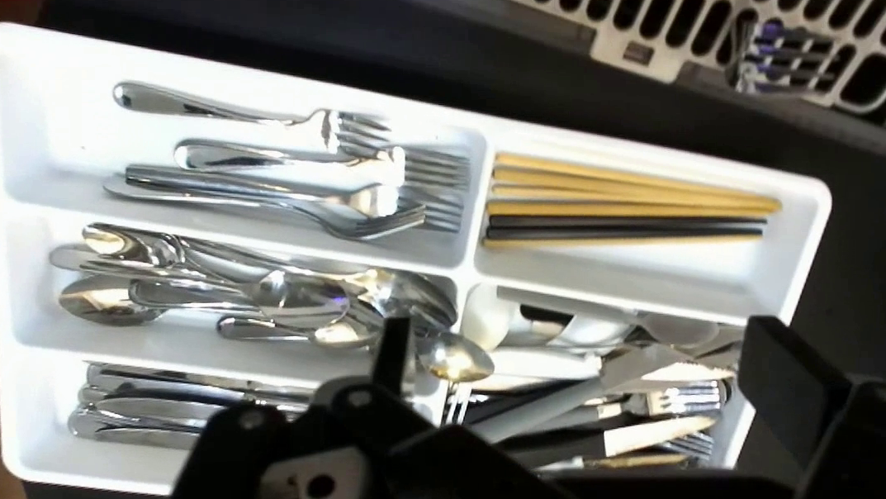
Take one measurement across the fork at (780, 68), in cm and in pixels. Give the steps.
Real size ≈ 2.8 cm
Edge pixels: (780, 94), (782, 25)
Size in the image = sqrt((782 - 780)^2 + (94 - 25)^2) = 69 px
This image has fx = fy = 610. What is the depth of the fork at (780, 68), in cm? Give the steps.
Distance = focal length * real size / size in the image = 610 * 2.8 / 69 = 24.8 cm
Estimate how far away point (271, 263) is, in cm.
39.4
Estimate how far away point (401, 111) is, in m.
0.353
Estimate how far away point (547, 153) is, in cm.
39.8
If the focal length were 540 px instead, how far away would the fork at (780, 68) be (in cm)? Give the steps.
Distance = focal length * real size / size in the image = 540 * 2.8 / 69 = 21.9 cm
